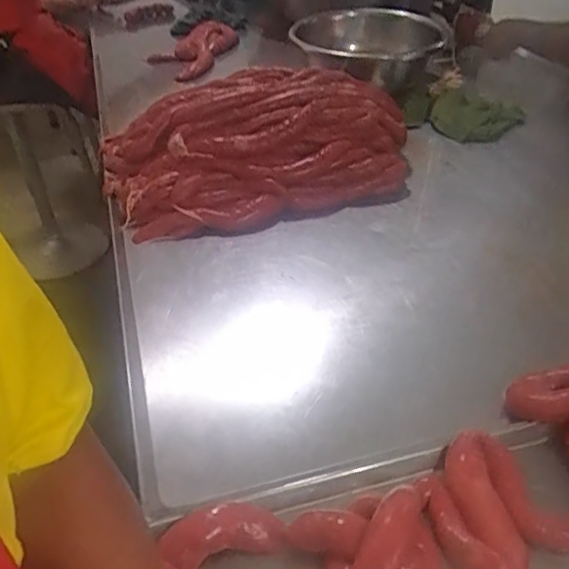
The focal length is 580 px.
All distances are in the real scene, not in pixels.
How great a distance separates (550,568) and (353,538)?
0.541 ft

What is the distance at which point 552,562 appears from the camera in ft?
1.56

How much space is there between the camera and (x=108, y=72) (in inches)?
56.86

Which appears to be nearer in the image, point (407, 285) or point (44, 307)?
point (44, 307)

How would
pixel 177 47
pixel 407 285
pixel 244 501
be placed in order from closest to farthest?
pixel 244 501 → pixel 407 285 → pixel 177 47

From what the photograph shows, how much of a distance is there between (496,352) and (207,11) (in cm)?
138.5

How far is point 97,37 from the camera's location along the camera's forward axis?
64.17 inches

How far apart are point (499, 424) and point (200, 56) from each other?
3.598 ft

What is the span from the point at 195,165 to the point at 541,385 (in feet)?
1.88

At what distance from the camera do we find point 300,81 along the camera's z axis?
3.059 feet

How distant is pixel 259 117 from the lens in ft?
2.98

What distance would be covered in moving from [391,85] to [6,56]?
1.01 m

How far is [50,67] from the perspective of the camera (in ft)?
4.79

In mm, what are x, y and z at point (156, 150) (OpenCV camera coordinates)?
(-203, -212, 910)

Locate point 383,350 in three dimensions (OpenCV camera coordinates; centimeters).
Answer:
(11.8, 7.9, 68.1)

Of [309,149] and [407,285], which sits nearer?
[407,285]

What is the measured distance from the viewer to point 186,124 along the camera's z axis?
0.90 m

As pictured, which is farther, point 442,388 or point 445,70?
point 445,70

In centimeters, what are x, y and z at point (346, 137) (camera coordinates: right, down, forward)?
(9.7, -22.8, 89.1)

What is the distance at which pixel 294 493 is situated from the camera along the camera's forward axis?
0.52m

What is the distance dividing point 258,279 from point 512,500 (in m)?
0.41

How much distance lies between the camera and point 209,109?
3.008 ft

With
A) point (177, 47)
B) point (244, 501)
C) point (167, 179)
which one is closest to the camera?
point (244, 501)
